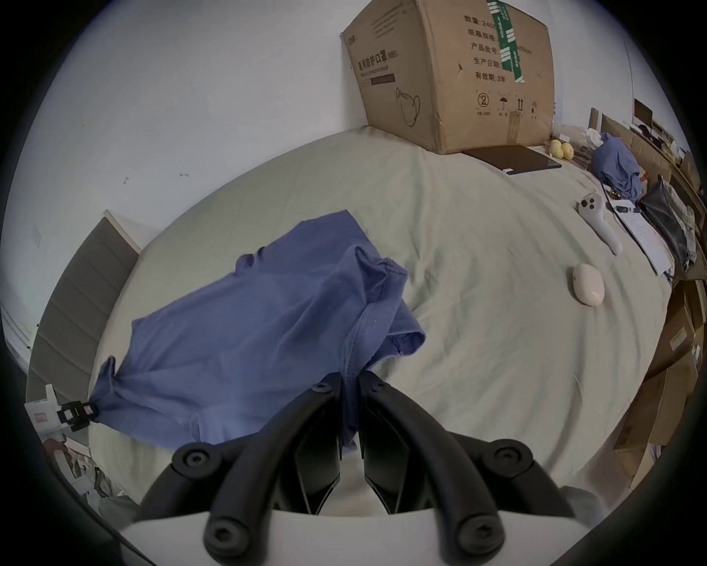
Seen from the camera, pixel (397, 225) lies at a depth of 291 mm.
Between pixel (324, 125) and pixel (269, 204), the one that lies farther from the camera is pixel (324, 125).
distance from pixel (269, 204) to pixel (319, 167) is roughly 185 mm
